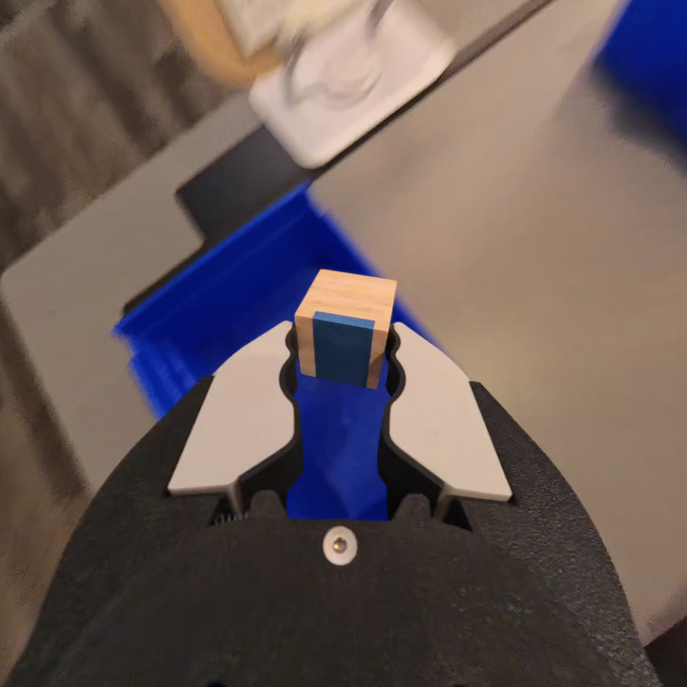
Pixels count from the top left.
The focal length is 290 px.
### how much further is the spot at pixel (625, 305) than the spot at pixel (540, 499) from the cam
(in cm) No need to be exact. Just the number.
24

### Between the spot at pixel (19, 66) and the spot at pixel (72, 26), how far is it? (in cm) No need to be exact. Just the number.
35

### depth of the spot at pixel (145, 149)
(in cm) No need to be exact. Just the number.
132

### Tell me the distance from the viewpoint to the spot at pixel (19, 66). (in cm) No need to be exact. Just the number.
152

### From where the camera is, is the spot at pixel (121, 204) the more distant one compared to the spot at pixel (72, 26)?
nope

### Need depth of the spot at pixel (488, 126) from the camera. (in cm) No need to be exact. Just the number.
35

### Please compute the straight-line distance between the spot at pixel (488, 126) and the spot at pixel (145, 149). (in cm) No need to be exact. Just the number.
158

